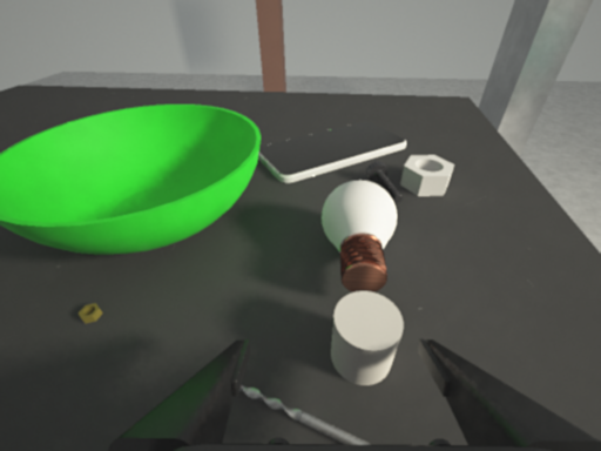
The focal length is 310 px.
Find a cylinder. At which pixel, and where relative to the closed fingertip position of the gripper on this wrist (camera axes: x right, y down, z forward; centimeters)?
(365, 337), offset (1.4, -0.3, 0.2)

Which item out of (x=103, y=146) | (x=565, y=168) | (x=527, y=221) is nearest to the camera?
(x=527, y=221)

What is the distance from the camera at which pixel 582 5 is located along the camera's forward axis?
1.01 meters

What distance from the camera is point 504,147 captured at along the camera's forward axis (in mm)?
347

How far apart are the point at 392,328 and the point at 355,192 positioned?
8.7cm

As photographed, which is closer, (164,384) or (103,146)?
(164,384)

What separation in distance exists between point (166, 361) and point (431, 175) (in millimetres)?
237

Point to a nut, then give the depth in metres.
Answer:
(88, 310), 0.184 metres

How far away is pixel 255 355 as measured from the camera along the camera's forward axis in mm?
163

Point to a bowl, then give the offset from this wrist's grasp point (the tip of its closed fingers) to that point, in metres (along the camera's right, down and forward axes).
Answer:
(127,177), offset (-0.177, -0.096, 0.157)

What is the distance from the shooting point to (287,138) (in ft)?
1.24

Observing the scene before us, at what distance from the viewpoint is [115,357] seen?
0.16 metres

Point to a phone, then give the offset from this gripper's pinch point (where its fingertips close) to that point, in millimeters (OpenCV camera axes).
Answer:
[328, 150], offset (15, -131, 199)

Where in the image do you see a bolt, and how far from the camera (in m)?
(379, 174), 0.282 m

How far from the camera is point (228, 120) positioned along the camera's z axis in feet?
0.93

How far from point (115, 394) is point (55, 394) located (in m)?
0.03

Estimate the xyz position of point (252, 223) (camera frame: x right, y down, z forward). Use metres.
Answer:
(-0.038, -0.001, 0.249)

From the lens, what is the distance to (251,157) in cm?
20.8

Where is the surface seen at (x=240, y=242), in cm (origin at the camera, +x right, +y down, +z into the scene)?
(-4.6, 1.3, 23.2)

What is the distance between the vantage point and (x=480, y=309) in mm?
182

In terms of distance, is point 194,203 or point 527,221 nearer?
point 194,203

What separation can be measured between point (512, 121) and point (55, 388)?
1.57m

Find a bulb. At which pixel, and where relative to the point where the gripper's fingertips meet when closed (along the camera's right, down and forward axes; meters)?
[360, 233], offset (0.021, -0.047, 0.049)
